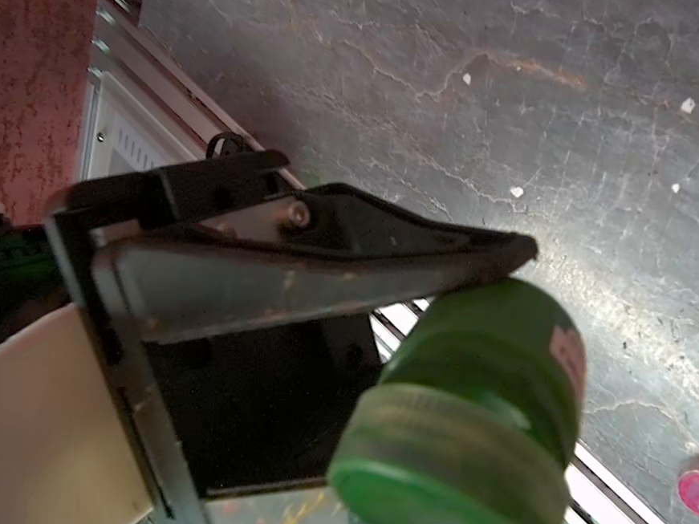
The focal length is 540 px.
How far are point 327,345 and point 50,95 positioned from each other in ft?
1.96

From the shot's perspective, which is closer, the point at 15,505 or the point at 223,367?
the point at 15,505

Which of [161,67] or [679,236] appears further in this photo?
[161,67]

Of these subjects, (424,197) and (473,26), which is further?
(424,197)

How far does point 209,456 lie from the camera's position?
131 mm

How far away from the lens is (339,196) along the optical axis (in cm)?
14.9

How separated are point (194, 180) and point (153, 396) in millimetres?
50

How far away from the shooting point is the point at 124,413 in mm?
142

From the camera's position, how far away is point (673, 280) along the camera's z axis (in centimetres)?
30.4

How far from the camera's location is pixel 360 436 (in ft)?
0.24

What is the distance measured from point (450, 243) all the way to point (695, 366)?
0.925ft

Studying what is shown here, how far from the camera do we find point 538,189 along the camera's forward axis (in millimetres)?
350

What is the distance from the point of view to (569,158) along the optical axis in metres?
0.33

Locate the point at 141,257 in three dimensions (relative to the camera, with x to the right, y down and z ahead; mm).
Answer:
(-40, 0, 119)

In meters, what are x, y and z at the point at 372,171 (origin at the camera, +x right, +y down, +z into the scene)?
(0.022, -0.066, 0.438)

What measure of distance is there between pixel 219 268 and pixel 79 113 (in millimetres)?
643

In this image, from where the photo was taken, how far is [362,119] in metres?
0.43

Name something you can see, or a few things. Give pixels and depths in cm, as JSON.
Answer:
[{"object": "lid", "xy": [439, 485], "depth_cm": 6.4}]
